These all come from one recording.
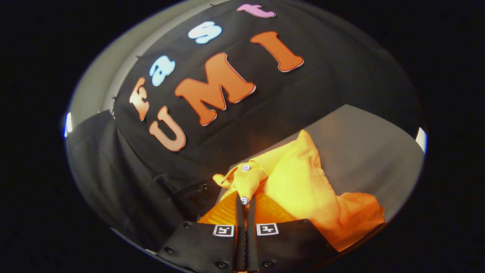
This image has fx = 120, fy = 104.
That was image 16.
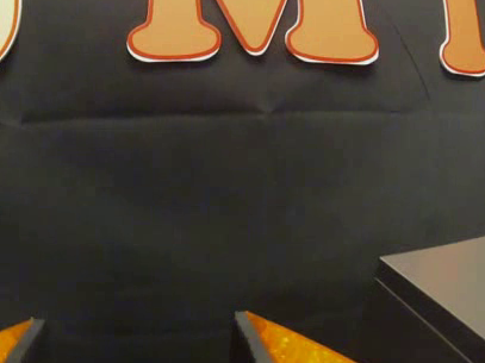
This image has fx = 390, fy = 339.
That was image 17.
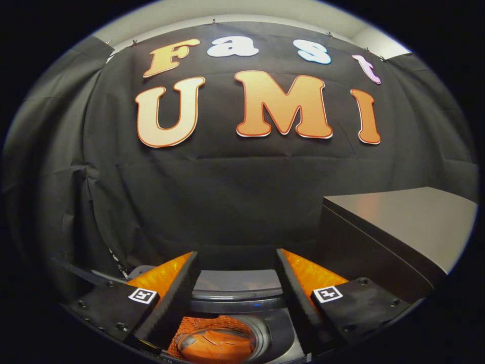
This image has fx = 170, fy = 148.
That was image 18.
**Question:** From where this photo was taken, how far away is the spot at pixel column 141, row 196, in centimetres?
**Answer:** About 62.6 cm

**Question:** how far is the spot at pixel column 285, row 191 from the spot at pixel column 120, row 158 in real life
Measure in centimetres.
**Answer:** About 72.8 cm

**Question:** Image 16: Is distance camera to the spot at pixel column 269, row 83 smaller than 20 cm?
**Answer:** Nope

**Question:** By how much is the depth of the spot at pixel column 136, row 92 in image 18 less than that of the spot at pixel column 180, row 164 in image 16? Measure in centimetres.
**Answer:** 34.6 cm

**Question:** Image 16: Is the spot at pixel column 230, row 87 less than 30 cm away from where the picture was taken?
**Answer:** Nope

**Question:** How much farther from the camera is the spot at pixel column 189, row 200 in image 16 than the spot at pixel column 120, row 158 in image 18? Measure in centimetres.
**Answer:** 35.0 cm

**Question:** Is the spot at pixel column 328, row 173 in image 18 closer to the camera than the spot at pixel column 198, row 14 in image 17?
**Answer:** Nope

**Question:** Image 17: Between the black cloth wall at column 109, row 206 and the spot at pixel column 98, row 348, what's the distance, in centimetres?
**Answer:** About 29.0 cm

